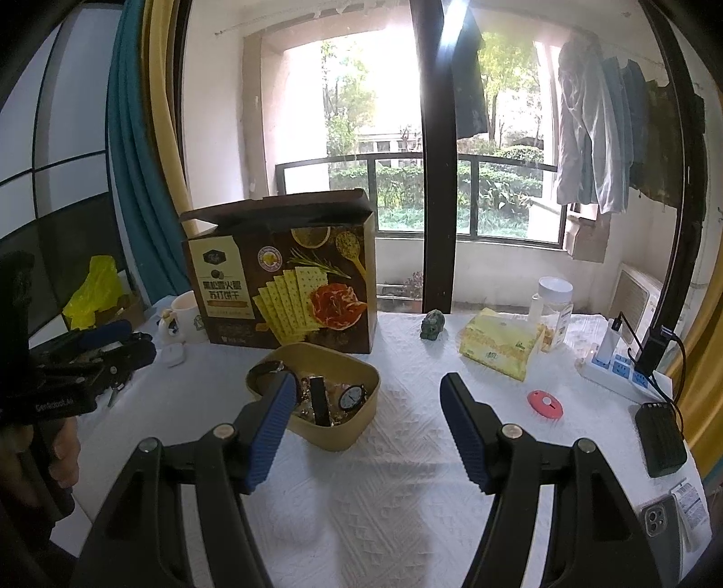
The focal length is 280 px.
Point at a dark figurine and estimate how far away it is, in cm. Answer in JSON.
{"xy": [433, 323], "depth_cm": 46.4}
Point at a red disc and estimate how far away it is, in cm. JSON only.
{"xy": [541, 400], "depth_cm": 30.1}
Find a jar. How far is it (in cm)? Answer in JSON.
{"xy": [551, 307], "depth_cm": 37.2}
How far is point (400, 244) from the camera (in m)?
1.976
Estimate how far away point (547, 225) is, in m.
1.786
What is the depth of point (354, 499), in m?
0.231
